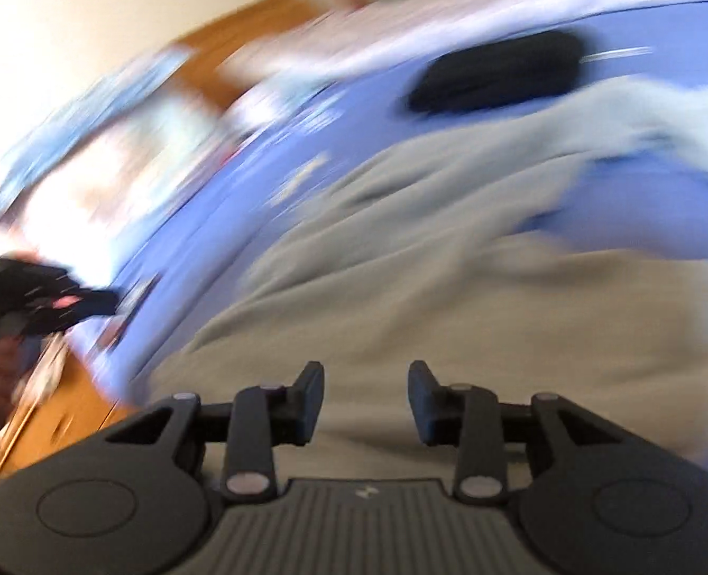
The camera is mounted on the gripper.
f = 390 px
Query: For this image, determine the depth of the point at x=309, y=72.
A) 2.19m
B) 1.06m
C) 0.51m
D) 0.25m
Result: B
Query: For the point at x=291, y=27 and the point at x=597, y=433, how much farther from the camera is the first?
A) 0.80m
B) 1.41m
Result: B
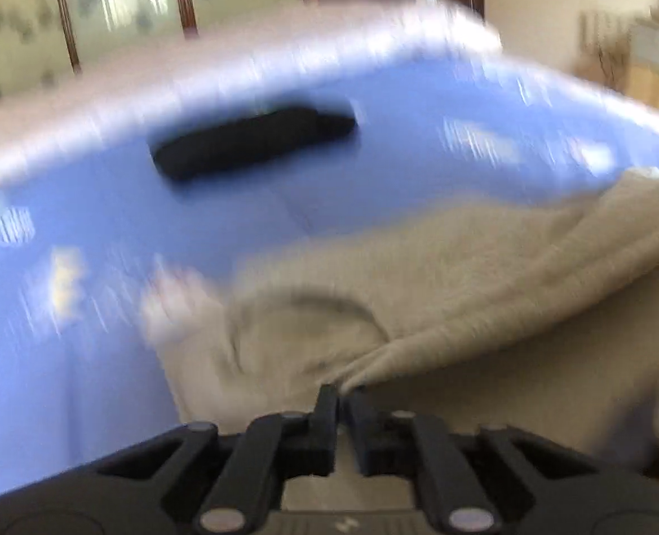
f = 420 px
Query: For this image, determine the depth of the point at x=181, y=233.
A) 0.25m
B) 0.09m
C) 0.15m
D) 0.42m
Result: D
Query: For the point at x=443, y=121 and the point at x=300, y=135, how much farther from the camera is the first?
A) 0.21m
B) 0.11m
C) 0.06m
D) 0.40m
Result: B
